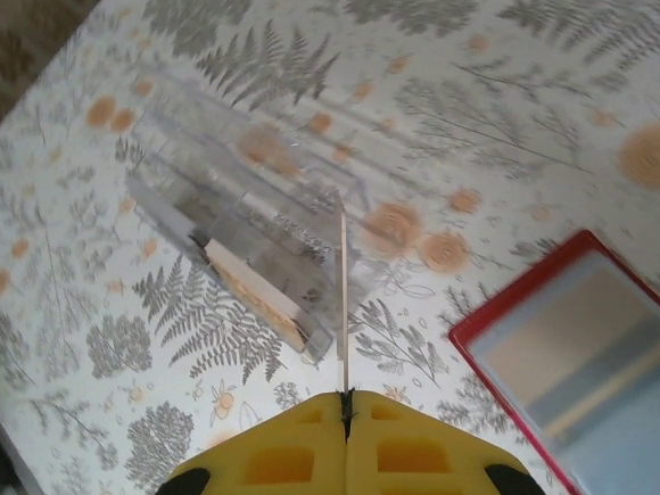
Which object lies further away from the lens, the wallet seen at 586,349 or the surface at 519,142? The surface at 519,142 is the farther one.
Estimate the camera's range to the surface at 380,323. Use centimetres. Roughly 29.2 cm.
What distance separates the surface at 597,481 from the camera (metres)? Depth: 0.216 m.
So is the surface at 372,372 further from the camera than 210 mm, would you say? yes
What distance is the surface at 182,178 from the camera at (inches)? Depth: 15.8 in.
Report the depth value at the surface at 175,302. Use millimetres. About 358 mm.
